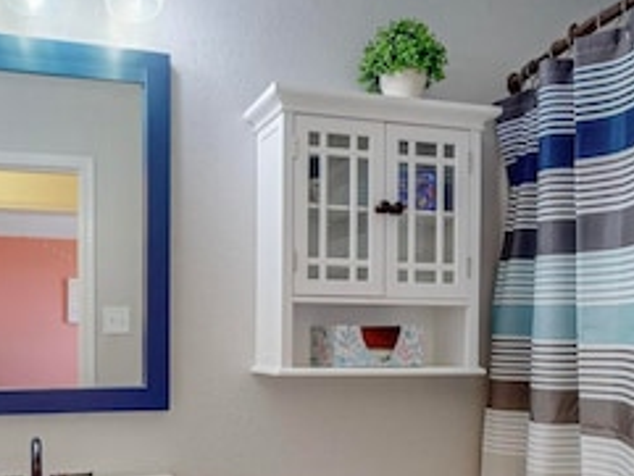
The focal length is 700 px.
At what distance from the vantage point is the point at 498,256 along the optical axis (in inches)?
77.9

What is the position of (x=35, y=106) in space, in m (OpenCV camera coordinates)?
(-0.65, -0.29, 1.60)

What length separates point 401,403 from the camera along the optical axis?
6.02 feet

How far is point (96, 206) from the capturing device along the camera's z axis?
161cm

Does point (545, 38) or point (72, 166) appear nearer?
point (72, 166)

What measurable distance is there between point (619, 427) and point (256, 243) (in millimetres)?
898

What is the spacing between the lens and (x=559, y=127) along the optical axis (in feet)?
5.88

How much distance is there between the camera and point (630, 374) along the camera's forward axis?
144cm

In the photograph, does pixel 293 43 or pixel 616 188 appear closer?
pixel 616 188

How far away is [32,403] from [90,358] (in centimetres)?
16

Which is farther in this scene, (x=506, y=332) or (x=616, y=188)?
(x=506, y=332)

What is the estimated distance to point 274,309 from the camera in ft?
5.33

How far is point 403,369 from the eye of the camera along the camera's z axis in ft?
5.52

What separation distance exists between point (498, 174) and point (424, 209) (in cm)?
36

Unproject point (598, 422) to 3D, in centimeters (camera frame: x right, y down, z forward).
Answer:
(59, 40, 152)

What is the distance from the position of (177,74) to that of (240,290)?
534 millimetres

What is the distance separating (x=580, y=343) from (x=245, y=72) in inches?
39.8

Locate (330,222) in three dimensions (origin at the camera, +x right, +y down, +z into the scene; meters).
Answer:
(0.02, -0.03, 1.69)

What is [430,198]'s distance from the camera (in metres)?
1.78

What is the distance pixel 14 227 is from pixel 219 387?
0.61m

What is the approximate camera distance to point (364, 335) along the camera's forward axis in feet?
5.75
